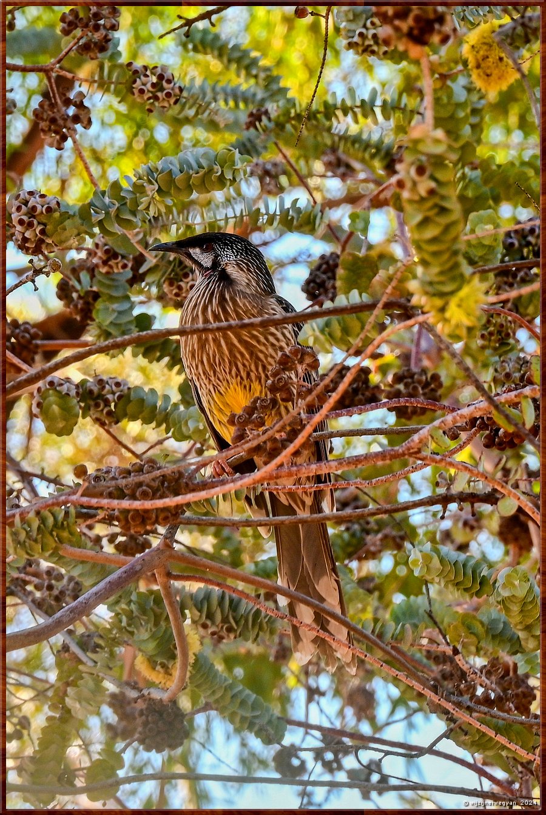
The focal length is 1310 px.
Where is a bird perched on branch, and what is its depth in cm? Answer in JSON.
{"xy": [242, 382], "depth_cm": 89.8}
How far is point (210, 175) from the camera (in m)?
0.727
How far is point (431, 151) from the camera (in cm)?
52.3
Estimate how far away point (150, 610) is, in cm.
77.9
